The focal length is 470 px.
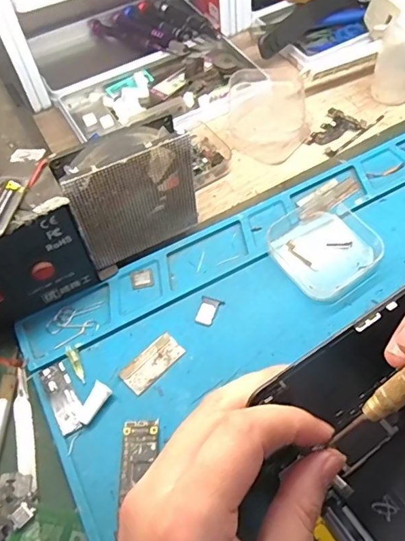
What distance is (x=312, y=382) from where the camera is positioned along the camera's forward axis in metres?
0.259

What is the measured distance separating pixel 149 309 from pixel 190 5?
353 mm

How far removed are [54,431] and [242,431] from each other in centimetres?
13.5

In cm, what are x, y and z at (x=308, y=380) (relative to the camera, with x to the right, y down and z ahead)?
(5.9, 6.1, 26.0)

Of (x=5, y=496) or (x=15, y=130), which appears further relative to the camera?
(x=15, y=130)

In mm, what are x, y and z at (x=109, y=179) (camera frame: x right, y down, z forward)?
(-53, -52, 266)

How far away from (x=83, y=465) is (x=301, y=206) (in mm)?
221

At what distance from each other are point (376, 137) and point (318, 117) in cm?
5.3

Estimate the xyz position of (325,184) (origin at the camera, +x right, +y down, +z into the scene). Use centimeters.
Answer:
(9.3, -6.5, 35.2)

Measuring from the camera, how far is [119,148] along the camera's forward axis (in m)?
0.265

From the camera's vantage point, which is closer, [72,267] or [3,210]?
[3,210]

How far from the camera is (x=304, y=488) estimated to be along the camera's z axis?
0.611ft

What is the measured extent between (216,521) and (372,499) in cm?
10.7

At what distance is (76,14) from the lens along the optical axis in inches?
18.96

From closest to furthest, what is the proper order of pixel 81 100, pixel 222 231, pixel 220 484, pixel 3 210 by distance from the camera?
pixel 220 484 → pixel 3 210 → pixel 222 231 → pixel 81 100

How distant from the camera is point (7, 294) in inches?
10.85

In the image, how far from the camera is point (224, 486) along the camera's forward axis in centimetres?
16.4

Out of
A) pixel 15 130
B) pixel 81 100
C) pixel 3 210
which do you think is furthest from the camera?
pixel 81 100

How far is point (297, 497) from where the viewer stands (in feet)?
0.608

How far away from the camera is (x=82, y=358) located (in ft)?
0.938

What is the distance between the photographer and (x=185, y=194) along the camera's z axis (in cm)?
30.8

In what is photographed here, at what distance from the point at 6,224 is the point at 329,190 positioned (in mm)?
227

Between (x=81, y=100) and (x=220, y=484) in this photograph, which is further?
(x=81, y=100)
